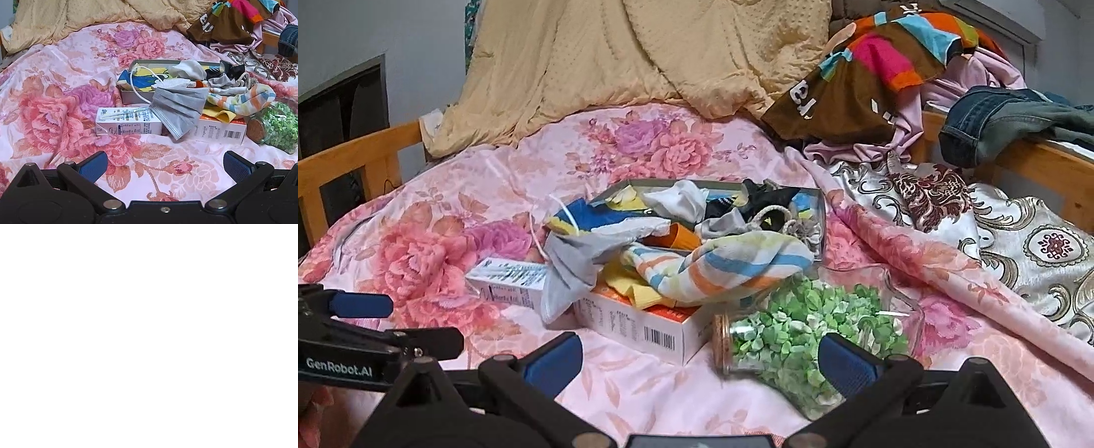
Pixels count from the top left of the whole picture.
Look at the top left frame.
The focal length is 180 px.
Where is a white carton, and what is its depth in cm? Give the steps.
Position in the image: (128, 124)
Opposite edges: (95, 120), (160, 120)
Span in the image = 160 - 95 = 65 px
True span: about 10.7 cm
Depth = focal length * true span / span in the image = 180 * 10.7 / 65 = 29.6 cm
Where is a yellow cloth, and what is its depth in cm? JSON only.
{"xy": [218, 115], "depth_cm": 30.0}
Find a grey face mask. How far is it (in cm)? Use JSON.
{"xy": [178, 109], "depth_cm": 28.6}
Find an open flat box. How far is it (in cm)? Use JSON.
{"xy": [130, 97], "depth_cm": 39.6}
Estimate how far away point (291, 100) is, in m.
0.352
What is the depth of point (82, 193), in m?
0.065
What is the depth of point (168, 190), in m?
0.201
